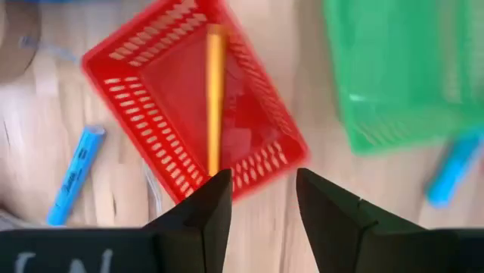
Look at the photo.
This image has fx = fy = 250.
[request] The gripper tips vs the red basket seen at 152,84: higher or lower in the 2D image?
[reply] lower
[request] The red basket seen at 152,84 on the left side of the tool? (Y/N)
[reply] Y
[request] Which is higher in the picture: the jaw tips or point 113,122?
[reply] point 113,122
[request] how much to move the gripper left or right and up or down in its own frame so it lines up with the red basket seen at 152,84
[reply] 9.8 centimetres to the left and 2.4 centimetres up
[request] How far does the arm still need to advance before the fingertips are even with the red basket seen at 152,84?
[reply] 14.0 centimetres
